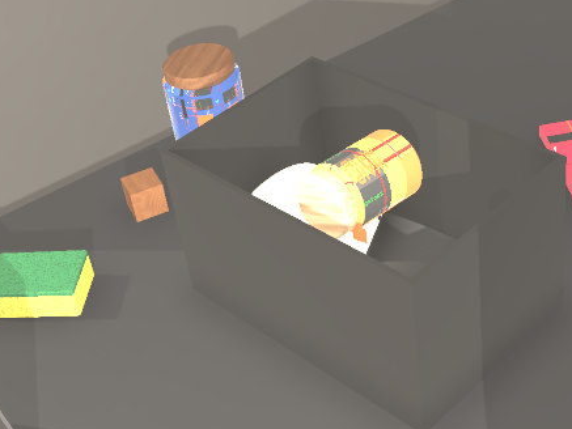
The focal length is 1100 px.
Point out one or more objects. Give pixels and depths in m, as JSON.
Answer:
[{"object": "sponge", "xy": [37, 284], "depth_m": 1.094}, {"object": "jar", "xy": [359, 183], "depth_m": 0.916}, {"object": "block", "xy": [144, 194], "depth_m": 1.194}]

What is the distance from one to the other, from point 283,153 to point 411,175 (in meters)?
0.207

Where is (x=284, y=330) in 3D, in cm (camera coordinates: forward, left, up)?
(101.1, 0.1, -10.6)

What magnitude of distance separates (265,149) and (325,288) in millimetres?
228

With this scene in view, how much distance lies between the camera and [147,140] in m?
1.375

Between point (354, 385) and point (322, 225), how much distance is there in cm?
14.7

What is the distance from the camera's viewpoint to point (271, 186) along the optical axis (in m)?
1.094

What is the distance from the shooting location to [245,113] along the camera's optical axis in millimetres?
1060

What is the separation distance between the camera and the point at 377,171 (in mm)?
928

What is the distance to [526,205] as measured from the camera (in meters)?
0.904

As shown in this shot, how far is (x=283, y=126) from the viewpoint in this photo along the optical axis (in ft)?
3.631

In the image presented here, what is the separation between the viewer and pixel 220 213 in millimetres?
984

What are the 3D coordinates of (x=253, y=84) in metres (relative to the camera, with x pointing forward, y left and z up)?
(1.433, 0.043, 0.169)

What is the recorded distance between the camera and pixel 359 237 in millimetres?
1097
